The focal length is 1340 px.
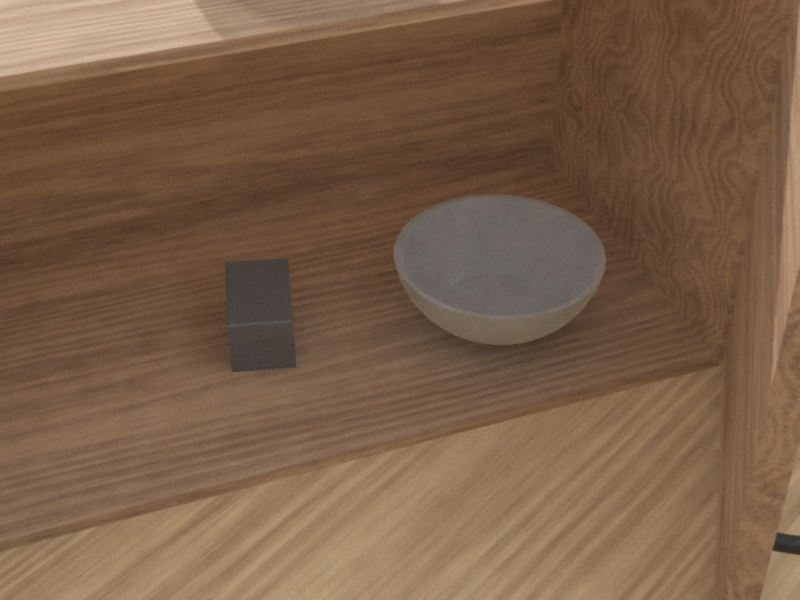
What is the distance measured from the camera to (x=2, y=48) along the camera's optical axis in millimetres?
492

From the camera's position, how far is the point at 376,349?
27.98 inches

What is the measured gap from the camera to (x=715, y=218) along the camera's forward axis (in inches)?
26.66

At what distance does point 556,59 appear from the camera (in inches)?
31.99

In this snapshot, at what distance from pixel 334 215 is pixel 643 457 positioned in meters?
0.256

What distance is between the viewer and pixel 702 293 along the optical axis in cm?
70.6

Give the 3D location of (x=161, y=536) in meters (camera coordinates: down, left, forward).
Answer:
(0.109, 0.110, 0.615)

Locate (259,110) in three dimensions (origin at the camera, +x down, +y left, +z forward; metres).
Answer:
(-0.108, 0.080, 0.761)

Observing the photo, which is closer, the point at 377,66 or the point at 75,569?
the point at 75,569

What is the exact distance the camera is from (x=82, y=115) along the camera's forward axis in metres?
0.724

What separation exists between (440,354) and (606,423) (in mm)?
95

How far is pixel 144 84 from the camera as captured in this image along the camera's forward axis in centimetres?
72.6

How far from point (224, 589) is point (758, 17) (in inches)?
13.78

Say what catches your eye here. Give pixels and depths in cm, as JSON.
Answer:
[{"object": "bowl", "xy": [499, 267], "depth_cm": 75.7}]

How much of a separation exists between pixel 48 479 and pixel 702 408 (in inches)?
12.85

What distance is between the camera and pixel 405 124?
80.2 centimetres

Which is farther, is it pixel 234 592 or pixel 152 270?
pixel 152 270
